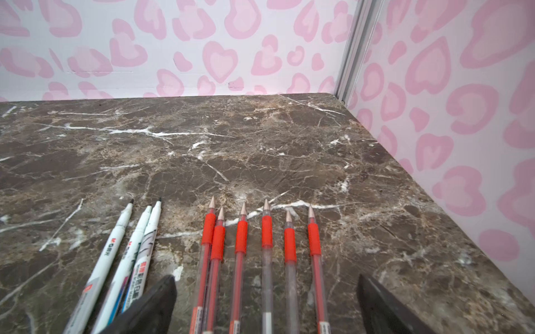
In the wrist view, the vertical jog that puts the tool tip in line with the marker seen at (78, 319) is 6 centimeters down.
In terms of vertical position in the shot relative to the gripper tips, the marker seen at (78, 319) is further down.
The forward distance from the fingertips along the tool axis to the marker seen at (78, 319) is 1 centimeter.
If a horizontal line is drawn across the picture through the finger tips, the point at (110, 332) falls below it.
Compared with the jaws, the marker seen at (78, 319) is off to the left.
